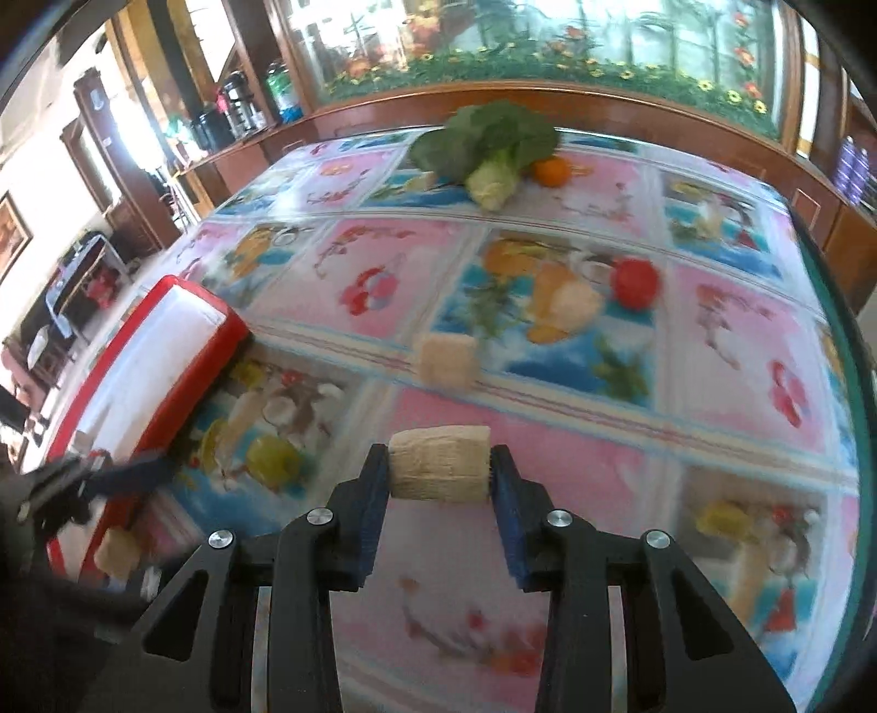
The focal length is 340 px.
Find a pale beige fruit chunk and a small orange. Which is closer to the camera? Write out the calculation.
Pale beige fruit chunk: pixel (440, 464), depth ≈ 10.8 cm
Small orange: pixel (552, 171), depth ≈ 24.8 cm
Compare the depths: 10.8 < 24.8
Closer to the camera: pale beige fruit chunk
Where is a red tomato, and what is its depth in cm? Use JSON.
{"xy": [634, 283], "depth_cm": 15.8}
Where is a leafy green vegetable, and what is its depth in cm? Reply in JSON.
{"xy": [488, 149], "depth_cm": 22.6}
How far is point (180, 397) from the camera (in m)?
0.166
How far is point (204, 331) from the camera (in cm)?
23.5
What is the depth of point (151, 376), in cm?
22.1
